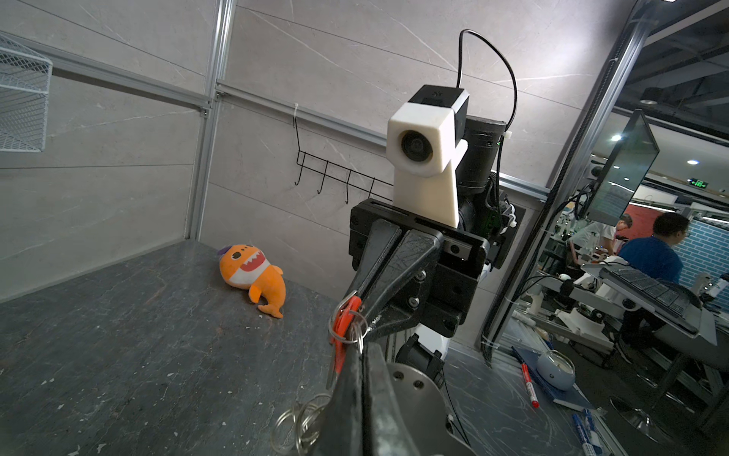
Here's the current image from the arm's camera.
Euclidean distance pixel [547, 320] to pixel [122, 224] (inches) ... 60.2
dist pixel [203, 133] to pixel [88, 250] (inches) ... 16.0
measured distance pixel [469, 351] to pixel [289, 313] (inches) ... 21.1
farther object (pixel [78, 333] | pixel [469, 351]) ... pixel [469, 351]
depth to pixel [203, 133] (inches) ... 31.7
measured depth of pixel [122, 224] (inches) ... 25.9
which nearer pixel [547, 320] or pixel [88, 250] ... pixel [88, 250]
pixel [289, 313] observed depth (inches) ... 26.4
